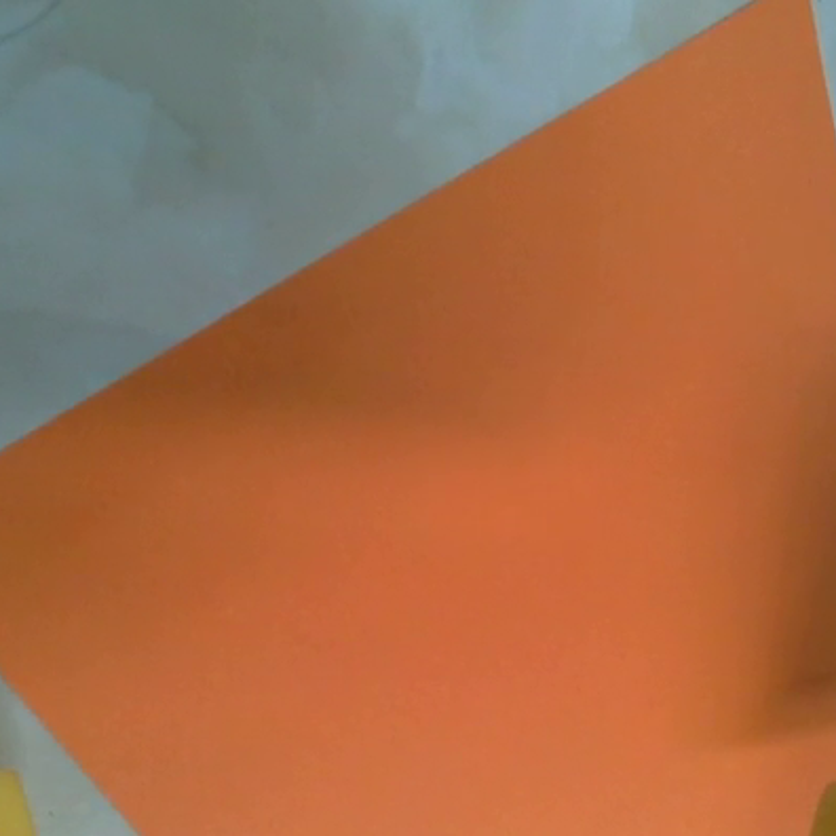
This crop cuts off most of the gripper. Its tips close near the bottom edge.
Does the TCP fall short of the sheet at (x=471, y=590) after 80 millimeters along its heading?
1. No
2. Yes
1
